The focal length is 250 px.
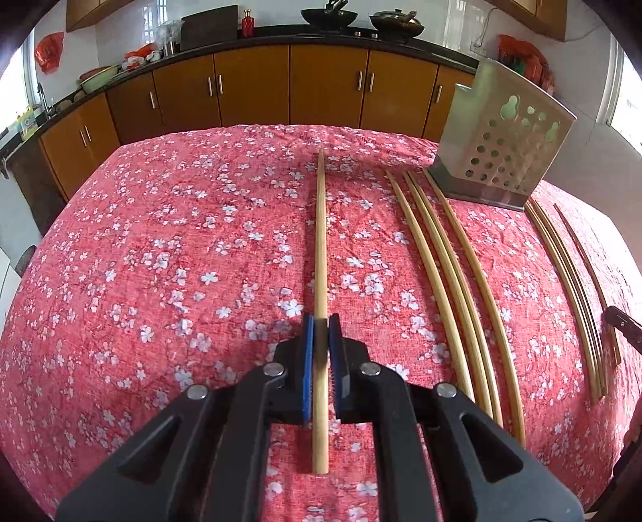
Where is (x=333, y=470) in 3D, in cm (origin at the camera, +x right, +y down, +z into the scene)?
(0.6, 9.6, 8.3)

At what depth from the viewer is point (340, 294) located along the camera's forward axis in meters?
0.143

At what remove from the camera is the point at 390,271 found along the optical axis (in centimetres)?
15.5

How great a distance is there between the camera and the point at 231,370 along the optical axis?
0.364 feet

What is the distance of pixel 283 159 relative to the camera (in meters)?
0.233

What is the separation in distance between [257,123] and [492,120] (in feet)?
4.196

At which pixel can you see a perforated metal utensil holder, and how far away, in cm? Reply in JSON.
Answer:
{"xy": [506, 144], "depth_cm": 15.7}

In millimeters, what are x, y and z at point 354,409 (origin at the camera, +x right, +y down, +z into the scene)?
(10, 42, 61)

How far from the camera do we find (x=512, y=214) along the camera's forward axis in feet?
0.699

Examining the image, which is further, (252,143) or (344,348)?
(252,143)

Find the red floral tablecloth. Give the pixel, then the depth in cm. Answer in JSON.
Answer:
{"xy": [180, 261], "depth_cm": 15.0}

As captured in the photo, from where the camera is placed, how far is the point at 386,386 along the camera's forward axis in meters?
0.063

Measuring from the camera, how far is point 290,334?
12.6 cm

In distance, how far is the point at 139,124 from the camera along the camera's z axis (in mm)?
1009

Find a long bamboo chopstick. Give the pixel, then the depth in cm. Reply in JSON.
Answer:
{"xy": [320, 241], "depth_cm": 16.2}

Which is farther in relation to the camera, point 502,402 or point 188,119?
point 188,119

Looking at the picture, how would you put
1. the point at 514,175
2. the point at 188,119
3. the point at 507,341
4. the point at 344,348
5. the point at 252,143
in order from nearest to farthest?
the point at 344,348 → the point at 507,341 → the point at 514,175 → the point at 252,143 → the point at 188,119

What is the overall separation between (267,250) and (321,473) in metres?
0.135

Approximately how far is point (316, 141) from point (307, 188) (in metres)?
0.094

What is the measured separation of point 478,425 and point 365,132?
323 millimetres
